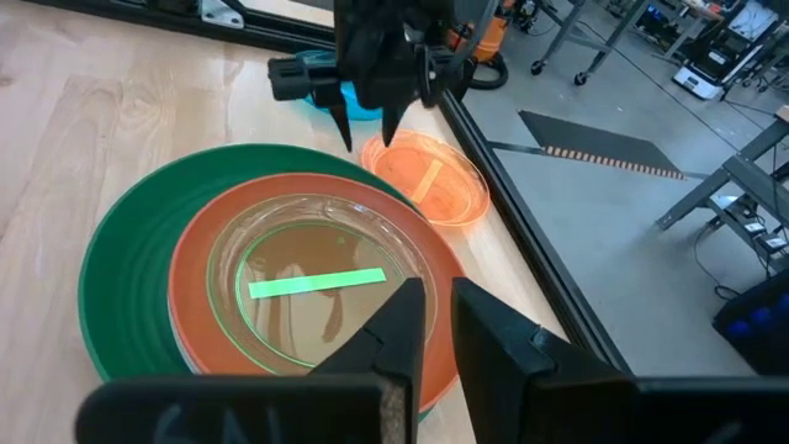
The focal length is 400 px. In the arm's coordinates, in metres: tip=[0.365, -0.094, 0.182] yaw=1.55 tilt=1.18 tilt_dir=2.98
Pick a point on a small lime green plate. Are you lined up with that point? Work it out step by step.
Small lime green plate: pixel (308, 290)
Spot straight below the gripper: below the picture
Offset right in the picture ≈ -0.023 m
Offset up in the picture ≈ 0.102 m
Picture right, in the arm's axes = (cos(yaw), sin(yaw)) = (cos(1.55), sin(1.55)) = (0.021, 1.000)
Picture up, in the arm's axes = (-sin(yaw), cos(yaw)) = (-1.000, 0.021)
Move = offset right * picture right + offset up * picture up = -0.023 * (0.021, 1.000) + 0.102 * (-1.000, 0.021) = (-0.102, -0.021) m
Target = tip + move = (0.365, -0.094) + (-0.102, -0.021) = (0.263, -0.115) m
Distance to move = sqrt((-0.102)^2 + (-0.021)^2) = 0.104 m
Lined up (within 0.02 m)? 0.104 >= 0.02, so no
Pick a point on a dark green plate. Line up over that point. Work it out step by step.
Dark green plate: pixel (117, 267)
Spot straight below the gripper: below the picture
Offset right in the picture ≈ -0.140 m
Offset up in the picture ≈ 0.090 m
Picture right, in the arm's axes = (cos(yaw), sin(yaw)) = (cos(1.55), sin(1.55)) = (0.021, 1.000)
Picture up, in the arm's axes = (-sin(yaw), cos(yaw)) = (-1.000, 0.021)
Move = offset right * picture right + offset up * picture up = -0.140 * (0.021, 1.000) + 0.090 * (-1.000, 0.021) = (-0.093, -0.138) m
Target = tip + move = (0.365, -0.094) + (-0.093, -0.138) = (0.272, -0.232) m
Distance to move = sqrt((-0.093)^2 + (-0.138)^2) = 0.166 m
Lined up before the move (within 0.02 m)? 0.166 >= 0.02, so no
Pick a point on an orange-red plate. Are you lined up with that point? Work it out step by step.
Orange-red plate: pixel (186, 267)
Spot straight below the gripper: below the picture
Offset right in the picture ≈ -0.097 m
Offset up in the picture ≈ 0.084 m
Picture right, in the arm's axes = (cos(yaw), sin(yaw)) = (cos(1.55), sin(1.55)) = (0.021, 1.000)
Picture up, in the arm's axes = (-sin(yaw), cos(yaw)) = (-1.000, 0.021)
Move = offset right * picture right + offset up * picture up = -0.097 * (0.021, 1.000) + 0.084 * (-1.000, 0.021) = (-0.086, -0.095) m
Target = tip + move = (0.365, -0.094) + (-0.086, -0.095) = (0.279, -0.189) m
Distance to move = sqrt((-0.086)^2 + (-0.095)^2) = 0.128 m
Lined up (within 0.02 m)? 0.128 >= 0.02, so no
